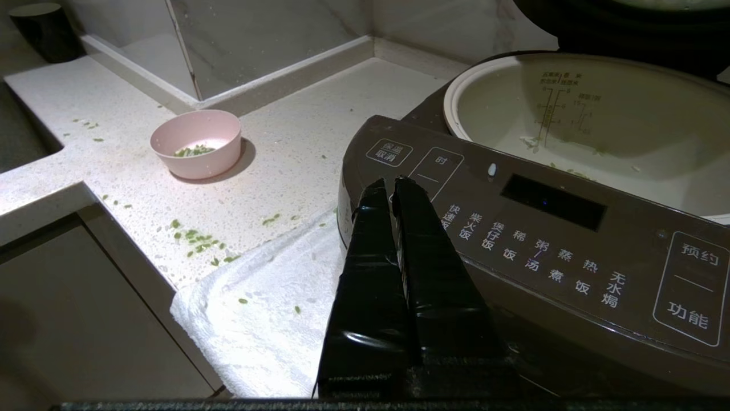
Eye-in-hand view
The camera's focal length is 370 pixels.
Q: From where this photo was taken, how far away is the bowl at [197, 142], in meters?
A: 0.551 m
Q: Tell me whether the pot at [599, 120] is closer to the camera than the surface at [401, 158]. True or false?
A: false
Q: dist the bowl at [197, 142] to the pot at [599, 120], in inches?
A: 20.9 in
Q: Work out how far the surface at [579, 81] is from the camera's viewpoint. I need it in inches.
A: 14.5 in
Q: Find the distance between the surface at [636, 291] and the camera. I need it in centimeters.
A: 13.7 cm
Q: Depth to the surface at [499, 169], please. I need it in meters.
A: 0.186 m
